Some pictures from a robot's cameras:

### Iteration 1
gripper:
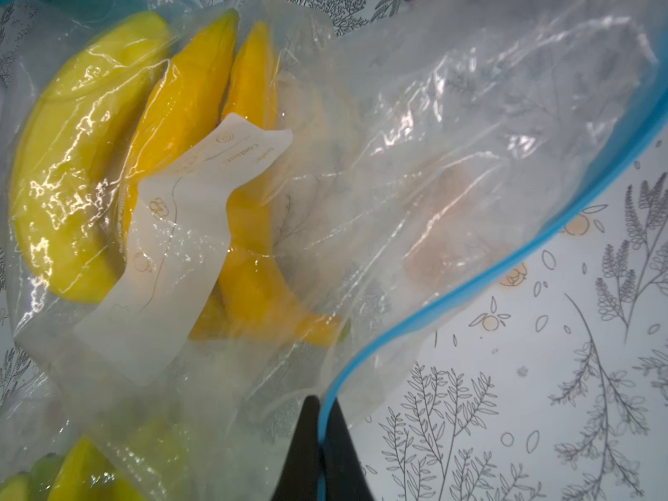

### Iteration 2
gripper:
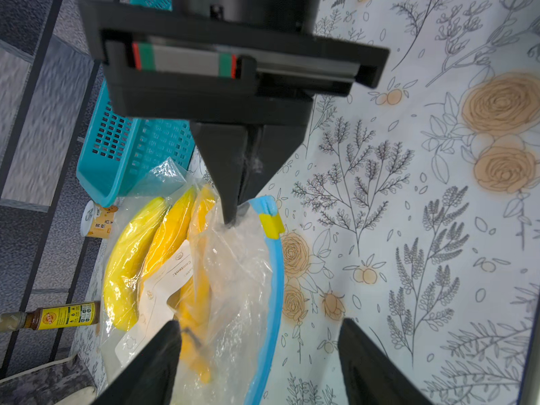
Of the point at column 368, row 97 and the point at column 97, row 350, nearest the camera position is the point at column 368, row 97.
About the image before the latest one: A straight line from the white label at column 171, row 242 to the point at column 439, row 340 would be 15 cm long.
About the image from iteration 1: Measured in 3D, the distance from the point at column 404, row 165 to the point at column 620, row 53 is 12 cm.
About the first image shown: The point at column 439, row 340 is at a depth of 16 cm.
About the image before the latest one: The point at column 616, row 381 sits 14 cm from the camera.
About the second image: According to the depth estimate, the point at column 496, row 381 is 13 cm from the camera.
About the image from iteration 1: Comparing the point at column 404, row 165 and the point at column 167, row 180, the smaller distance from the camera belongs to the point at column 167, row 180.
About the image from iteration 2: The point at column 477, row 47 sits 17 cm from the camera.
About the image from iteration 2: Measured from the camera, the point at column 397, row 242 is 17 cm away.
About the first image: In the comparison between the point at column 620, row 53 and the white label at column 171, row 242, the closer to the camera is the white label at column 171, row 242.
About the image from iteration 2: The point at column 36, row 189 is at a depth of 48 cm.
